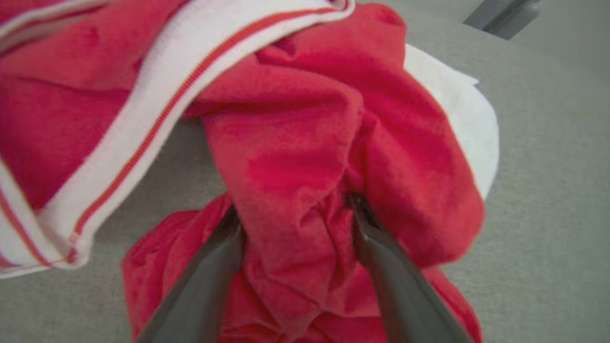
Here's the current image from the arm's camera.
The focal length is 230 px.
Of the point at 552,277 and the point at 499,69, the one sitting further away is the point at 499,69.
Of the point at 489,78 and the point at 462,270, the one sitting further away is the point at 489,78.
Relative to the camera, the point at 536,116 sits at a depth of 19cm.
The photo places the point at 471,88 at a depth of 17cm.
